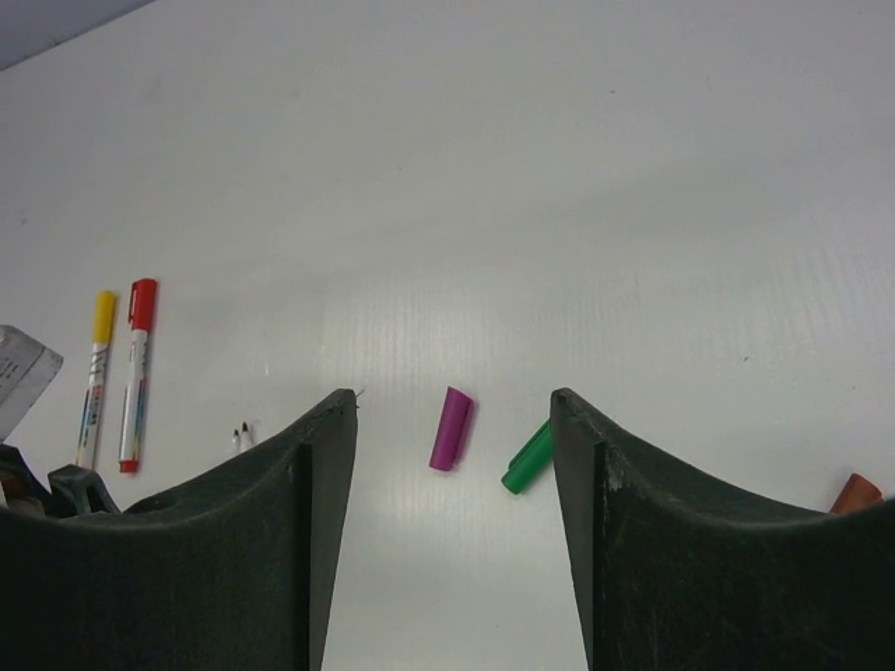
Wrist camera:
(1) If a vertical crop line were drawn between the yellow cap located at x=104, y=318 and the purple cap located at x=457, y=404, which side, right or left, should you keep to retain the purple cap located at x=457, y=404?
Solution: right
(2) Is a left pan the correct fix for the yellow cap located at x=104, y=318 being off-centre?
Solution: yes
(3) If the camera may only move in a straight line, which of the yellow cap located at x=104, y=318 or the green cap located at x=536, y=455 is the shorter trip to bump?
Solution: the green cap
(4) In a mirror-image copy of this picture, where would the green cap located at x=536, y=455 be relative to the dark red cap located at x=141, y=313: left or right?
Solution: left
